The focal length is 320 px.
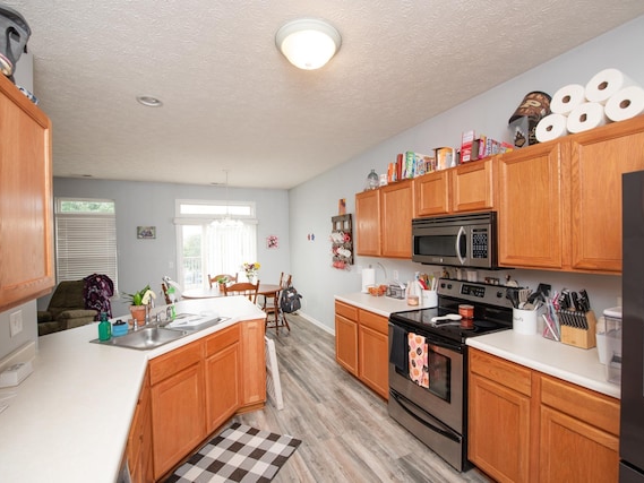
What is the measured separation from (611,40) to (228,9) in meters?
2.13

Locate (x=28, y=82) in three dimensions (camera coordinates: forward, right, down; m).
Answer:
(1.90, -1.75, -0.95)

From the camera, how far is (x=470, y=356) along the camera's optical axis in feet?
6.48

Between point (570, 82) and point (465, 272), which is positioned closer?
point (570, 82)

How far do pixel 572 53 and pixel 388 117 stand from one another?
139 cm

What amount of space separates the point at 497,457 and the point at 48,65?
145 inches

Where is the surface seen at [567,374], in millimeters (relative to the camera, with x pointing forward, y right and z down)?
(1484, 1163, 633)

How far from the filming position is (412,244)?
2.84 metres

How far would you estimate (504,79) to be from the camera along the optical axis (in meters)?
2.33

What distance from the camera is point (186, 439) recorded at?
2.11 metres

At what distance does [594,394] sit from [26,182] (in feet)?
7.85

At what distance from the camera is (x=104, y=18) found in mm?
1641

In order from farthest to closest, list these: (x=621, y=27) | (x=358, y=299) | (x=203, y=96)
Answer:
(x=358, y=299) → (x=203, y=96) → (x=621, y=27)

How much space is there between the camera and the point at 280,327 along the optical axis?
532 cm

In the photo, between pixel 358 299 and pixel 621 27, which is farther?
pixel 358 299

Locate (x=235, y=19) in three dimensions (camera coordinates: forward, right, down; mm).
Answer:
(1662, -450, -1164)

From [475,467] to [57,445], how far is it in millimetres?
2265

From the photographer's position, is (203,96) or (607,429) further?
(203,96)

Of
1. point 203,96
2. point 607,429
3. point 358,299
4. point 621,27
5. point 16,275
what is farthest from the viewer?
point 358,299

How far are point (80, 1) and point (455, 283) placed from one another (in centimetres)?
295

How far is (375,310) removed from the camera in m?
2.88

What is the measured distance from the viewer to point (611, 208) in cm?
154

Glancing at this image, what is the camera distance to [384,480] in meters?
1.98
